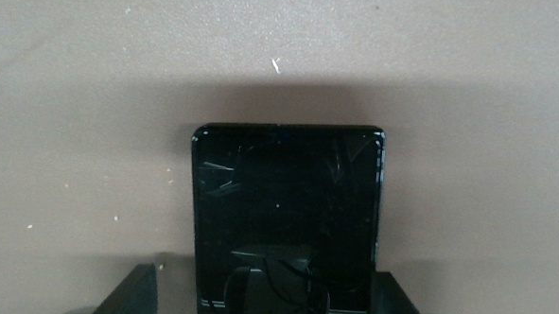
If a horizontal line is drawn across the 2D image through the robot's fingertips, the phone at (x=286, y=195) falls above it.
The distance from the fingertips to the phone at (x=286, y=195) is 5.1 centimetres.
